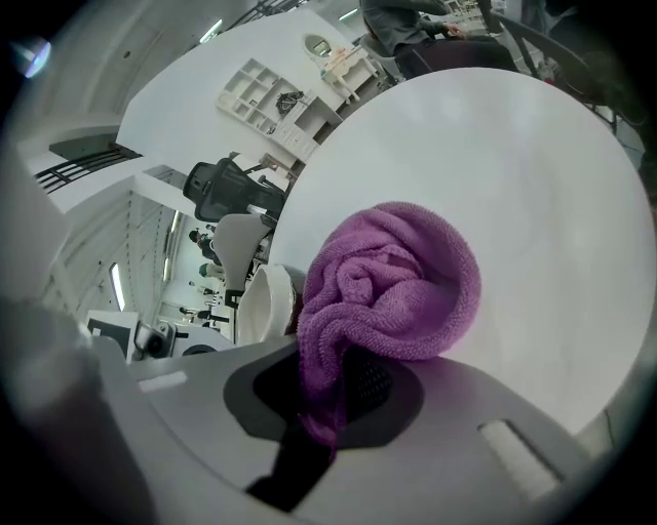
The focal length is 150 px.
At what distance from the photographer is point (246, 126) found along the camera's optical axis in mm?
2044

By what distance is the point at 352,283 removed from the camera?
91 millimetres

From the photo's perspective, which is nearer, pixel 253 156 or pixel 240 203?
pixel 240 203

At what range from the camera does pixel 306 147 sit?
2.257m

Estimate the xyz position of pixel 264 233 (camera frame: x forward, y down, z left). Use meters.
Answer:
(0.809, -0.126, 0.354)

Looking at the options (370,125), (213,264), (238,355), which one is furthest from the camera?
(213,264)

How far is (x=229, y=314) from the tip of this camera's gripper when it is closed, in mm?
1462

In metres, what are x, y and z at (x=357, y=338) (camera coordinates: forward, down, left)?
(0.078, 0.045, -0.016)

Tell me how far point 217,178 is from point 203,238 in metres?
2.546

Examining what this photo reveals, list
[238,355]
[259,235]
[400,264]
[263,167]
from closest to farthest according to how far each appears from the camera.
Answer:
[238,355] < [400,264] < [259,235] < [263,167]

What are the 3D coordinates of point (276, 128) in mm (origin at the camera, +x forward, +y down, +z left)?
(1960, -2002, 821)

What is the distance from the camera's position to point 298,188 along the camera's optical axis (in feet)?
1.084

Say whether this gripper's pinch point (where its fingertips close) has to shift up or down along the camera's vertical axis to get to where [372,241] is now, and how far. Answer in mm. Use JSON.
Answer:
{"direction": "up", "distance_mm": 63}

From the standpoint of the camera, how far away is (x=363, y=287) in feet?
0.297

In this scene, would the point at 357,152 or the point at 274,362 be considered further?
the point at 357,152

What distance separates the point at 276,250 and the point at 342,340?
0.262 m

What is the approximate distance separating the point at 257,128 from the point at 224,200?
206.5 cm

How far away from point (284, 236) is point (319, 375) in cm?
26.5

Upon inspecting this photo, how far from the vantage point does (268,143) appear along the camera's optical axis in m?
2.342

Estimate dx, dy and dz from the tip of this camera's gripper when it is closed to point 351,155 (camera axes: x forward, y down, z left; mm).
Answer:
(126, -222, -44)

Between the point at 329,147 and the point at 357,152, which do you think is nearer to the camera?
the point at 357,152

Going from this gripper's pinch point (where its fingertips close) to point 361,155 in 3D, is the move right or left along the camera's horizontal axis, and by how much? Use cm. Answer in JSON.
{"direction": "right", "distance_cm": 5.8}

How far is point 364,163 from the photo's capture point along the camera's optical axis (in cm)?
20.4

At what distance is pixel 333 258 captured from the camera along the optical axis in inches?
3.85

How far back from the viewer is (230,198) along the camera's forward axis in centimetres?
110.1

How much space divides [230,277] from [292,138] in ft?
7.819

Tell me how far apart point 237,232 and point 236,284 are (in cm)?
31.3
